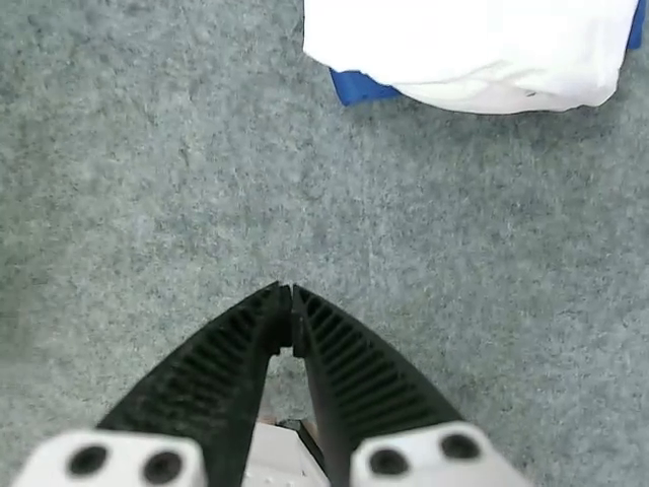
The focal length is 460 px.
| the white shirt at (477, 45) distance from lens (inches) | 8 |
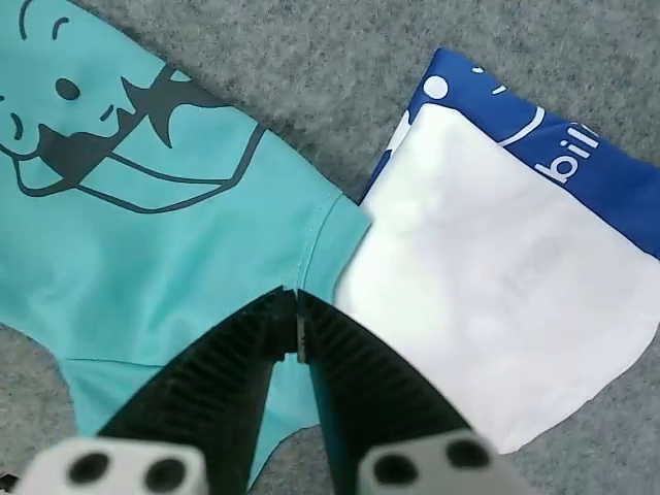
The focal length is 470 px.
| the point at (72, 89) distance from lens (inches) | 8 |
